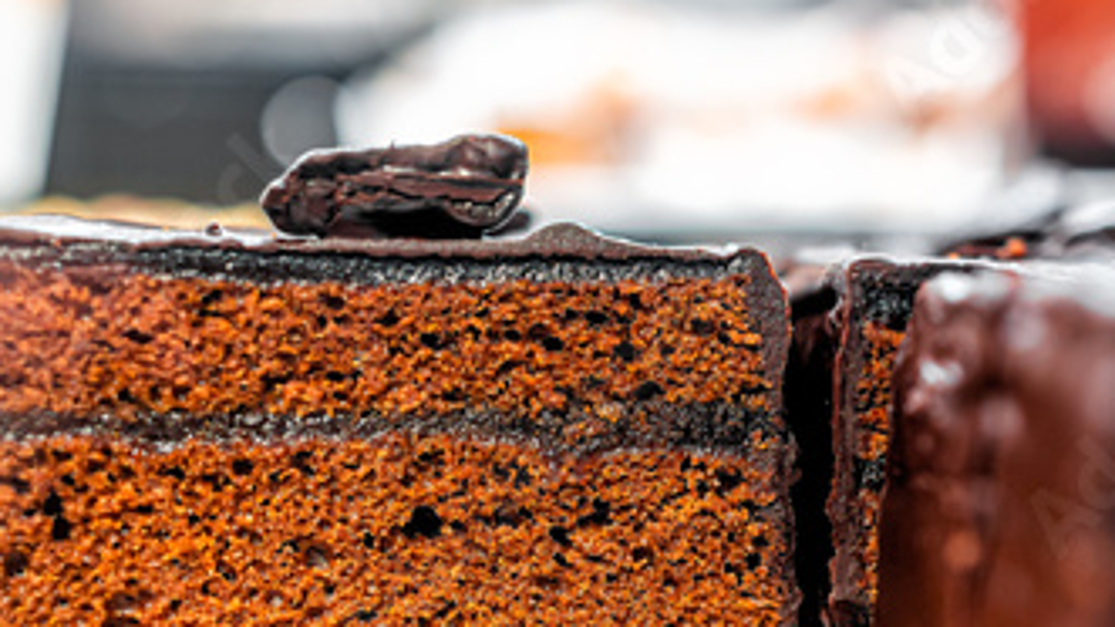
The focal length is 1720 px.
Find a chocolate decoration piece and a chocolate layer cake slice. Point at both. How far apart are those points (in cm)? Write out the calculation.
Chocolate decoration piece: at (402, 190), depth ~ 18.0 cm
Chocolate layer cake slice: at (358, 537), depth ~ 18.3 cm
Difference across the image ~ 3.7 cm
Depth difference = 18.3 - 18.0 = 0.3 cm
Distance = sqrt(difference across the image**2 + depth difference**2) = sqrt(3.7**2 + 0.3**2) = 3.7 cm
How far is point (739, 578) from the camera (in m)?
0.186
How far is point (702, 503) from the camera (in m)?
0.184
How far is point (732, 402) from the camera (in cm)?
18.4
